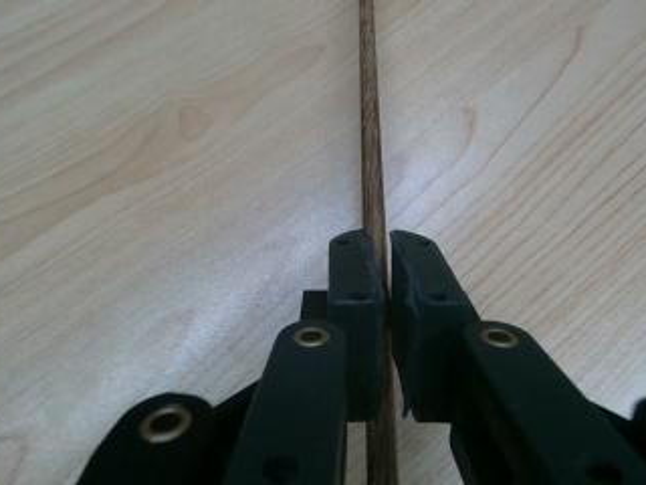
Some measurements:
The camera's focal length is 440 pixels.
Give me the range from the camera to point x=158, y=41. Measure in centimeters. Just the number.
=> 17.0
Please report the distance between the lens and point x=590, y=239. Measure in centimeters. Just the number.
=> 13.3
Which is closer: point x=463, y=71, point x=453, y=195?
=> point x=453, y=195
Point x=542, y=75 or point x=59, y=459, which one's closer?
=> point x=59, y=459
